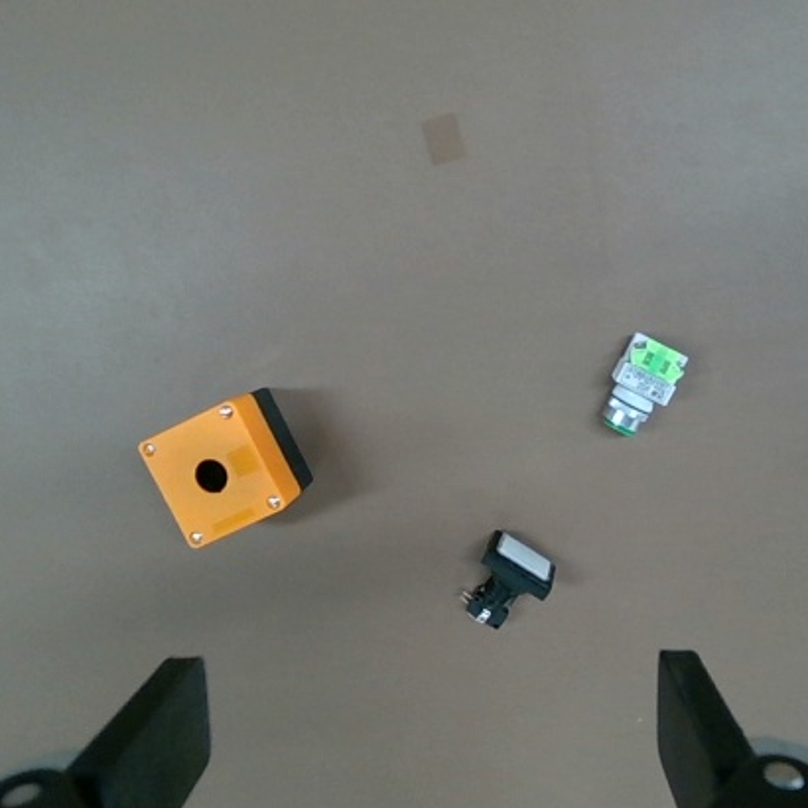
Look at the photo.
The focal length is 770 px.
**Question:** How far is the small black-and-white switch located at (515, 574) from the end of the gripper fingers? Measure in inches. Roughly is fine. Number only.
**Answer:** 14

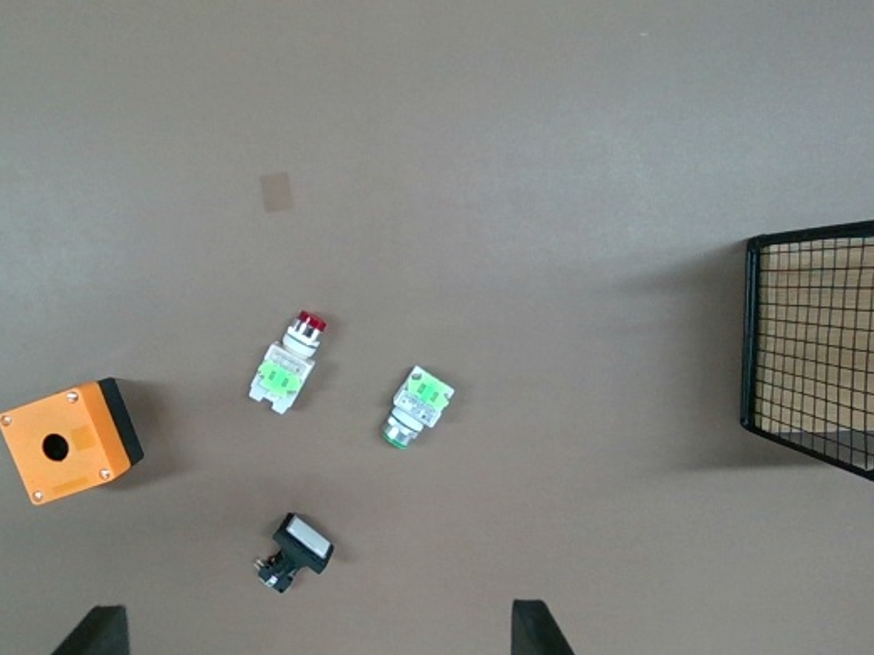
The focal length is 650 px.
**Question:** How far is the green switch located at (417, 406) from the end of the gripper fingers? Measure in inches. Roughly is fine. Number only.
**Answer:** 14

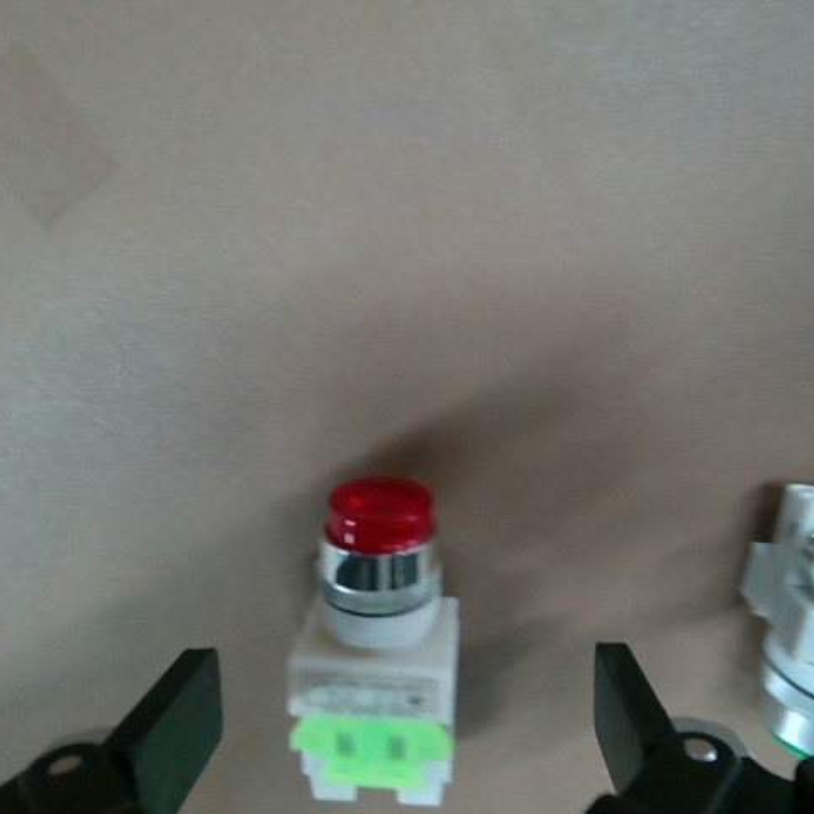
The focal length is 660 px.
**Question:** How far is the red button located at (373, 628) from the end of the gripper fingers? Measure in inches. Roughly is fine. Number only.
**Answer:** 1

